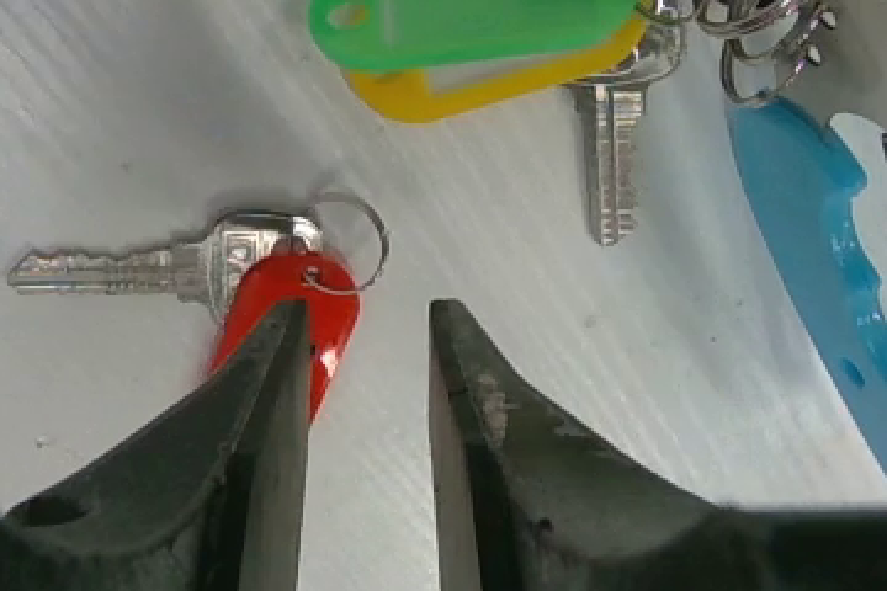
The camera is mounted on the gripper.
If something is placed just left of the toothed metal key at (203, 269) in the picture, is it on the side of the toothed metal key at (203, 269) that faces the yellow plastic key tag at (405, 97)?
No.

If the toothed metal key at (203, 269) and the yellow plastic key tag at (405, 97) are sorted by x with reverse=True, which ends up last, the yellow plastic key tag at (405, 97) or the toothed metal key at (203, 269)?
The toothed metal key.

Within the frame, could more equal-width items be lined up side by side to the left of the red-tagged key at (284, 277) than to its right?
No.

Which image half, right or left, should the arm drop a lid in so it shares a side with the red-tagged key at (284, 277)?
Left.

